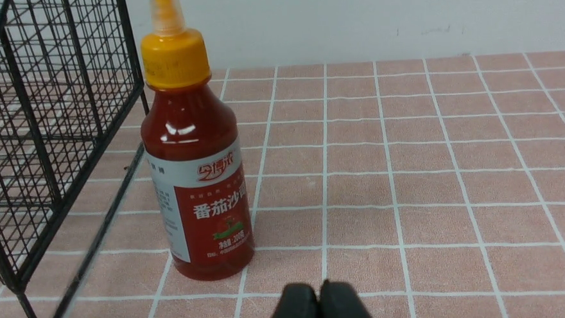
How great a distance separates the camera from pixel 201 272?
1.177 feet

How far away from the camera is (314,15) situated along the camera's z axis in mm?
619

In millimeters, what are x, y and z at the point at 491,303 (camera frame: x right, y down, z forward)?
(121, 84, 337)

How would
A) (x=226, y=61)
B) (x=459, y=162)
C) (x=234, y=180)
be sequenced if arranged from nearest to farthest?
(x=234, y=180)
(x=459, y=162)
(x=226, y=61)

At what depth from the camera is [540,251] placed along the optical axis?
371 millimetres

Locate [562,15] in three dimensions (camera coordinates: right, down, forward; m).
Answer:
(0.291, -0.150, 0.609)

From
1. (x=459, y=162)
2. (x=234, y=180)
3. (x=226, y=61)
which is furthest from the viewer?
(x=226, y=61)

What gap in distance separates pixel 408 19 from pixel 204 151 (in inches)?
15.15

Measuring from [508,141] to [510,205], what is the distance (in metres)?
0.090

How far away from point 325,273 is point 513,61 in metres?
0.363

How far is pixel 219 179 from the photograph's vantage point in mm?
321

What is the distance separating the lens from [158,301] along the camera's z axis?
0.354m

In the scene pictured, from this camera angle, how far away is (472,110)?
1.731 ft

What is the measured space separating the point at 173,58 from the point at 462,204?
0.781 ft

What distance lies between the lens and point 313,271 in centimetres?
36.8

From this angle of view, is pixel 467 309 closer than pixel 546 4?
Yes

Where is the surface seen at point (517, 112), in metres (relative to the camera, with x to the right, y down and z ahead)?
(0.209, -0.041, 0.519)

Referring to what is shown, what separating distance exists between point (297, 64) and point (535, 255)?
0.359 meters

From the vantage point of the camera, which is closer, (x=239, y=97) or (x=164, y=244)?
(x=164, y=244)

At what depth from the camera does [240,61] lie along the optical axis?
653 mm

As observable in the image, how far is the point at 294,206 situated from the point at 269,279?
7.5cm

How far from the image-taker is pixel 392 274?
0.361m

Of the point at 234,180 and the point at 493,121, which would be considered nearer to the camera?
the point at 234,180
